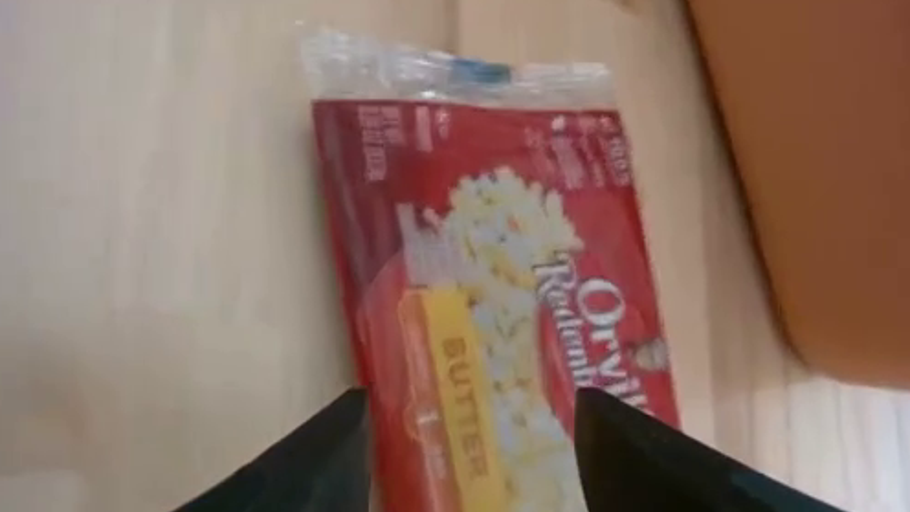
On the wrist camera, does the arm need to shift up or down to be pointed dead at the red popcorn bag at (x=474, y=155)? Answer: In image space, the end effector points at the red popcorn bag at (x=474, y=155) after moving up.
How much further along its pointing direction must the tool tip go to reach the level of the red popcorn bag at (x=474, y=155), in cm? Answer: Projected onto the approach axis, the distance from the fingertips to the red popcorn bag at (x=474, y=155) comes to 6.6 cm.
